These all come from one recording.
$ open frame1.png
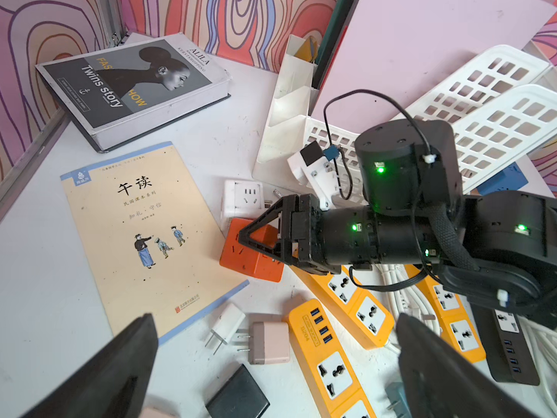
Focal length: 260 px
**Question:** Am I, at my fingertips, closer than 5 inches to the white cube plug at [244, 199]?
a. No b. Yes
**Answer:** a

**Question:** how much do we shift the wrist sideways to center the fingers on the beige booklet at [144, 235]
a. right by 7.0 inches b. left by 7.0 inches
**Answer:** b

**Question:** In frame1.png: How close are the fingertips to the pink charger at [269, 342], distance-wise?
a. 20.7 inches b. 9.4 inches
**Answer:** b

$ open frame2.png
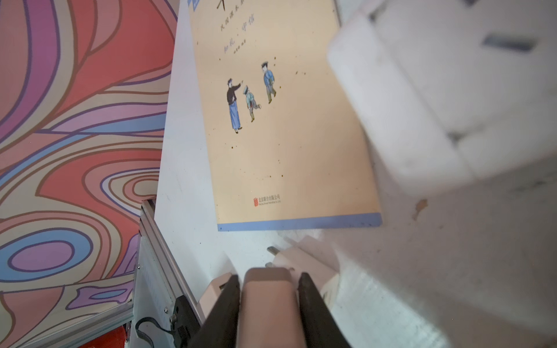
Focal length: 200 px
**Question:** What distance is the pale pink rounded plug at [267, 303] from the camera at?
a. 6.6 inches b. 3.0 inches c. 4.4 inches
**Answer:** b

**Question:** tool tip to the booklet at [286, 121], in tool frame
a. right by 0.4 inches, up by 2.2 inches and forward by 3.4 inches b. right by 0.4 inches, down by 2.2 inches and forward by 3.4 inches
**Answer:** a

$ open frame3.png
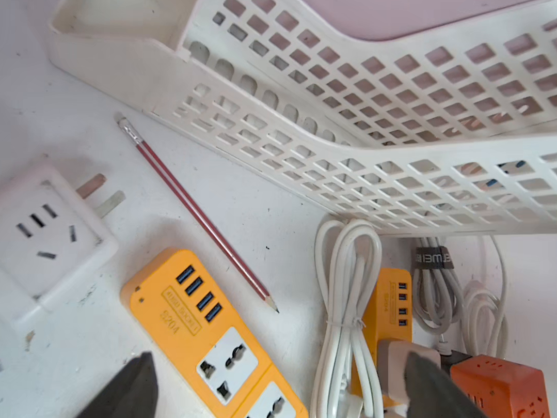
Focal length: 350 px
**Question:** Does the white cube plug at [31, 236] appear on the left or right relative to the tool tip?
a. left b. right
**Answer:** a

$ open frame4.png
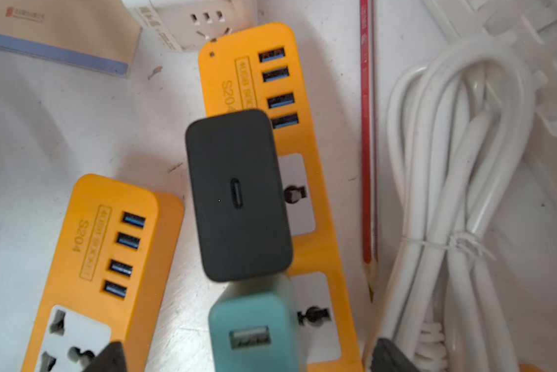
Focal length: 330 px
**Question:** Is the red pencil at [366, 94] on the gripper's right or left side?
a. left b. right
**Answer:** b

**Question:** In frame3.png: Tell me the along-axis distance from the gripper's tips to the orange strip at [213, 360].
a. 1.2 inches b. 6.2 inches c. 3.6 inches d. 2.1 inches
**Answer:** c

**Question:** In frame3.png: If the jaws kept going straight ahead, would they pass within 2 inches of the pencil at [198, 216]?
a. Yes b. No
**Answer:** b

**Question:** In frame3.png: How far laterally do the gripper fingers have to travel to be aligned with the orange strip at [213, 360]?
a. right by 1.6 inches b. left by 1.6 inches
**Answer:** b

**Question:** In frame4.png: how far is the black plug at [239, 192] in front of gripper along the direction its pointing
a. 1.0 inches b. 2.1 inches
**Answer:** a

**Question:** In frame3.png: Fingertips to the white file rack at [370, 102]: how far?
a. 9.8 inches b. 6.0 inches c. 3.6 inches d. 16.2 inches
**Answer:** a

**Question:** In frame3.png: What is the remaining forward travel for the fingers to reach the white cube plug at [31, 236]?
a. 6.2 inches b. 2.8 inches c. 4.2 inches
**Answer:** b

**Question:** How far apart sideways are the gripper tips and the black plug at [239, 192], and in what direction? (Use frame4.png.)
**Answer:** Left by 0.2 inches.

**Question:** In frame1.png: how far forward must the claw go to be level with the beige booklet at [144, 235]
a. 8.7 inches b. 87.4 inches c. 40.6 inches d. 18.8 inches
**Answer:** a

